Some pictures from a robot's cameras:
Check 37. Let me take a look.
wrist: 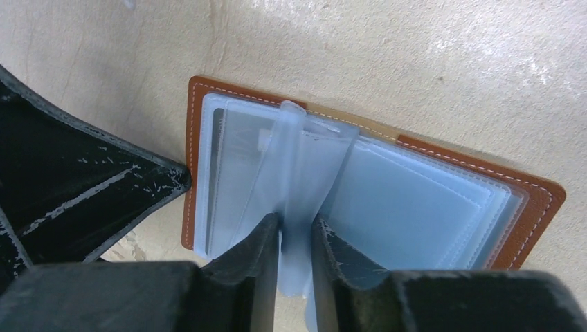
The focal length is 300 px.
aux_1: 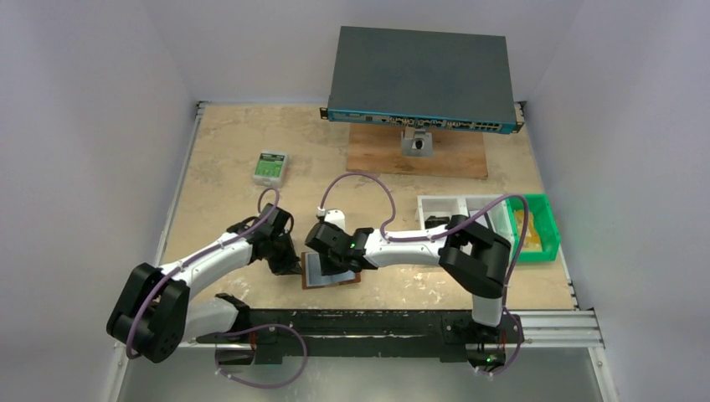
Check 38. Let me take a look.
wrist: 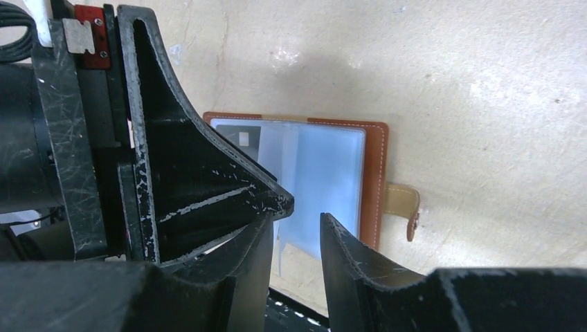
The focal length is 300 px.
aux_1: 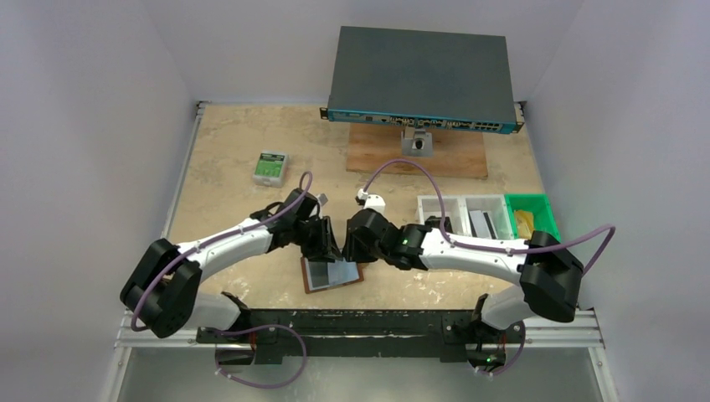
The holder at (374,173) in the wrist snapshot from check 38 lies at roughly 0.204 m from the camera.
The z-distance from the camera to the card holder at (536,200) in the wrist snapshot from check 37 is 0.123 m.
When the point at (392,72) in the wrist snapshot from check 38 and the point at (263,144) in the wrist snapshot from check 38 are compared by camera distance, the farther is the point at (263,144) in the wrist snapshot from check 38.
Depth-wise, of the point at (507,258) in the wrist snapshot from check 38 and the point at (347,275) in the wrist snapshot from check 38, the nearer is the point at (347,275) in the wrist snapshot from check 38.
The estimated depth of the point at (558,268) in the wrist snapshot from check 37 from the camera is 0.131 m.
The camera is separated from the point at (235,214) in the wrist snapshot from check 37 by 0.156 m.
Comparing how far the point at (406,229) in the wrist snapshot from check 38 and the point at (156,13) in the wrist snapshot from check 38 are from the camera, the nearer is the point at (406,229) in the wrist snapshot from check 38.
